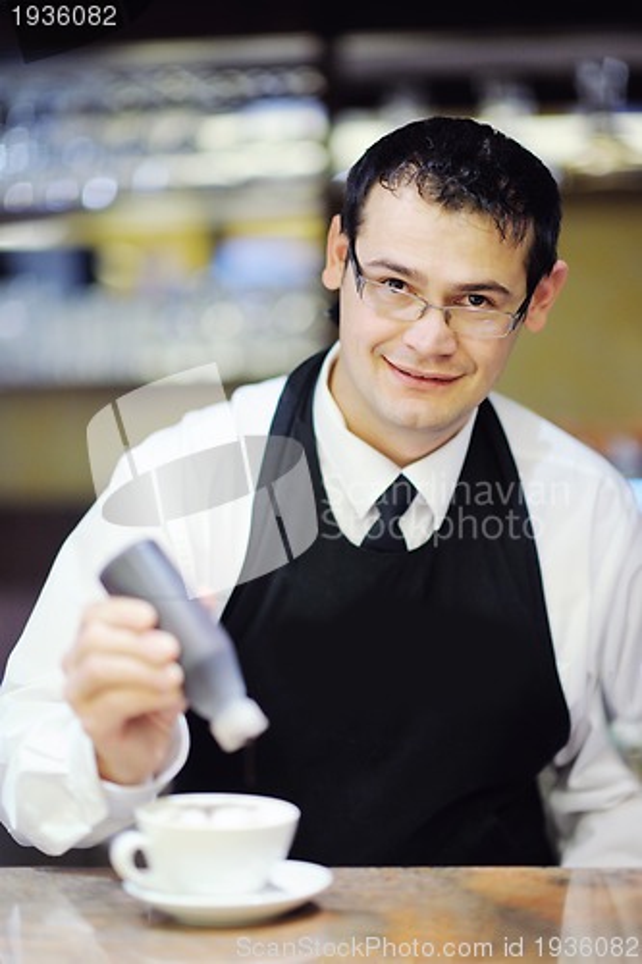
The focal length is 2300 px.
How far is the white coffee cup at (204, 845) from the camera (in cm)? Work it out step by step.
Endpoints: (112, 841), (289, 848)
True size ~ 12.2 cm
Size in the image = sqrt((289 - 112)**2 + (848 - 841)**2) = 177 px
Depth = focal length * true size / size in the image = 2300 * 12.2 / 177 = 158.5 cm
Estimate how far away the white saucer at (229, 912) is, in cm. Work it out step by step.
Endpoints: (132, 898), (331, 871)
True size ~ 13.8 cm
Size in the image = sqrt((331 - 132)**2 + (898 - 871)**2) = 201 px
Depth = focal length * true size / size in the image = 2300 * 13.8 / 201 = 157.9 cm
